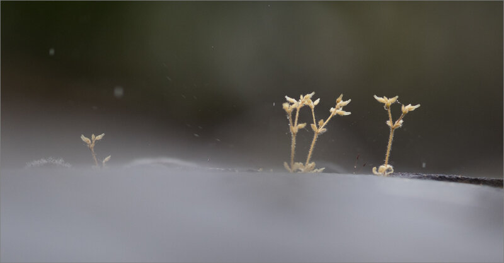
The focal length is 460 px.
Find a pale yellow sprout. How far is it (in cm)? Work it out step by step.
Position in the image: (392, 128)
Edges: (383, 175), (397, 96)
Apparent size = √((397 − 383)² + (175 − 96)²) = 80 px
Actual size ≈ 3.4 cm
Distance from the camera = focal length × actual size ÷ apparent size = 460 × 3.4 ÷ 80 = 19.6 cm
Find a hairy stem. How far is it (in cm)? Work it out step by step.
Position in the image: (389, 146)
Edges: (385, 165), (392, 128)
Apparent size = √((392 − 385)² + (165 − 128)²) = 38 px
Actual size ≈ 1.8 cm
Distance from the camera = focal length × actual size ÷ apparent size = 460 × 1.8 ÷ 38 = 21.8 cm
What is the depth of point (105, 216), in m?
0.125
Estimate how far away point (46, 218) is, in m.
0.125
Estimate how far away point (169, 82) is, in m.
0.289
